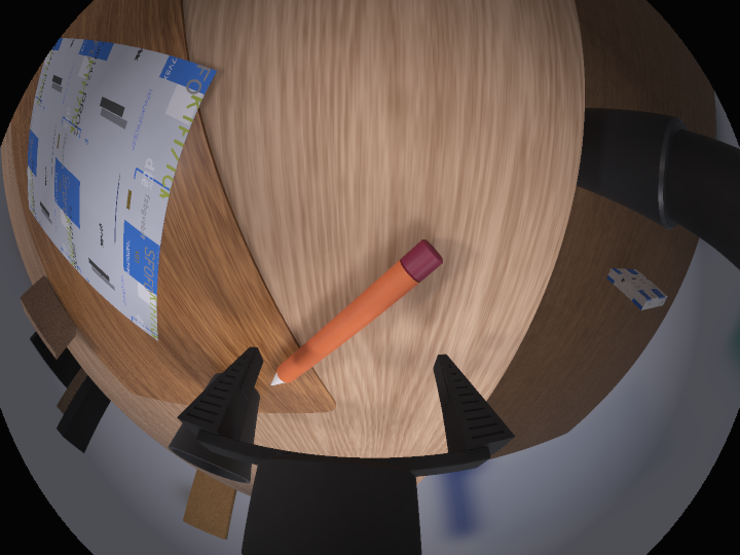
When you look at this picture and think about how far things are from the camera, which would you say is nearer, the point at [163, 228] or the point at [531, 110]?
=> the point at [531, 110]
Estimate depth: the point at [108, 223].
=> around 9.7cm
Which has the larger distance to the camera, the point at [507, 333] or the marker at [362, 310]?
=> the point at [507, 333]
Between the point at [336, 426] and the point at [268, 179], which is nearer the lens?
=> the point at [268, 179]
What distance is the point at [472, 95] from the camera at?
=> around 7.8cm
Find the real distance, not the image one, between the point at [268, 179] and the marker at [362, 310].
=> around 7.6cm
